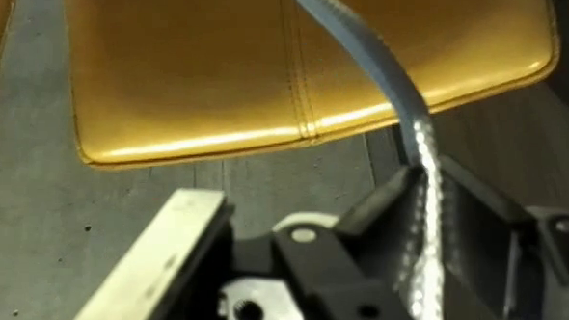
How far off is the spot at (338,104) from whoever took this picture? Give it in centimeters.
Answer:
about 49.5 cm
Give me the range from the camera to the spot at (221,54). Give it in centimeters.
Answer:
about 52.9 cm
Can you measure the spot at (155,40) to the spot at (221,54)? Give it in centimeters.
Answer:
about 5.4 cm
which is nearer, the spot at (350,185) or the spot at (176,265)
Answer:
the spot at (176,265)
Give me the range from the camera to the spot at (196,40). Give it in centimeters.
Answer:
about 53.6 cm
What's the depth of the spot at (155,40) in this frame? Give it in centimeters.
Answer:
about 54.1 cm
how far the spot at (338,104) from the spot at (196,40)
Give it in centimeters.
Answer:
about 12.5 cm
